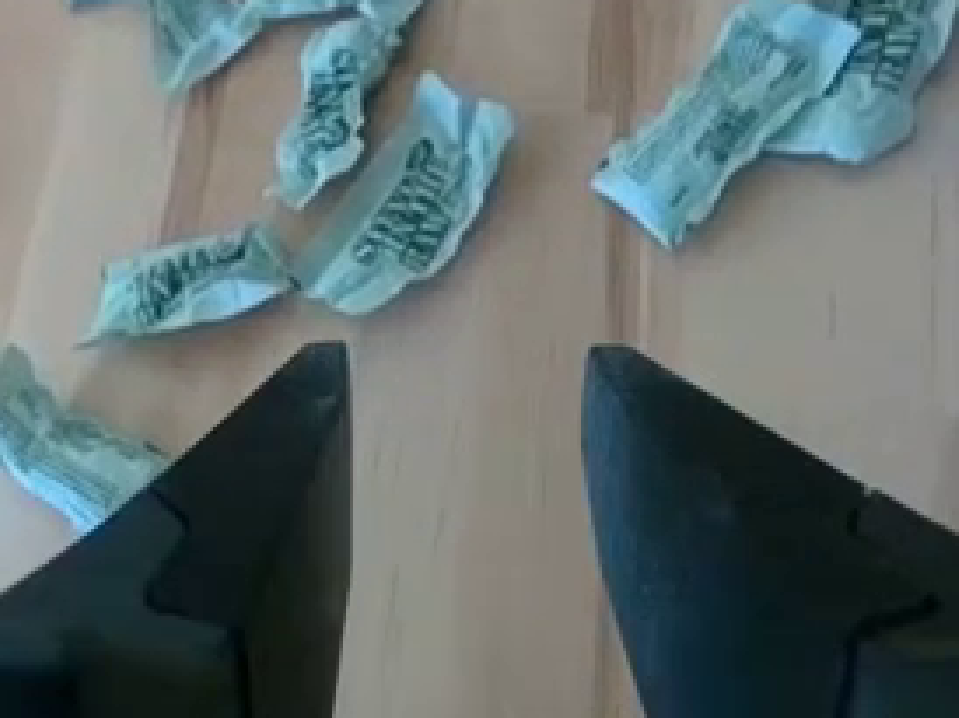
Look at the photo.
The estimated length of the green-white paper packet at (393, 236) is 5.8 cm.
